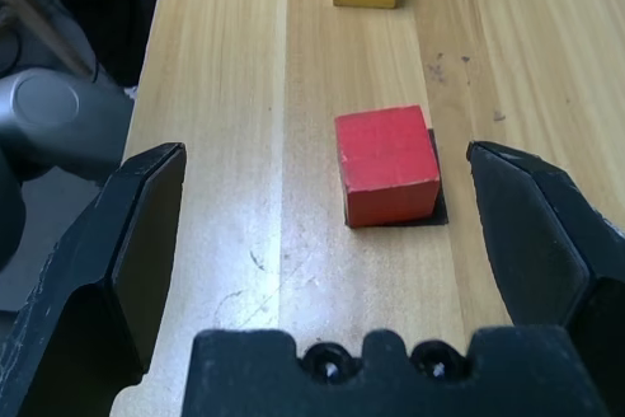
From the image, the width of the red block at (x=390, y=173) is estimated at 41 millimeters.
